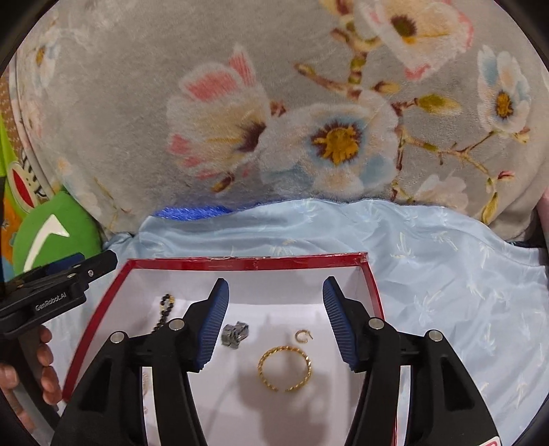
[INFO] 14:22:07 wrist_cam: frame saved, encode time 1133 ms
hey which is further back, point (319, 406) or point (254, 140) point (254, 140)
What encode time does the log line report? 1133 ms
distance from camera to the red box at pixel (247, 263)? around 231 millimetres
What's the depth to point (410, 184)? around 301 millimetres
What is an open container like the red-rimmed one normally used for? Holding or storing things
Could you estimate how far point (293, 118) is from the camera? around 250 millimetres
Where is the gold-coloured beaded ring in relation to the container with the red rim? Inside it
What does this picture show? A white box with a red rim holds a few small items, including a ring-shaped beaded piece, on light blue fabric in front of a grey floral surface, with black gripper fingers in the foreground.
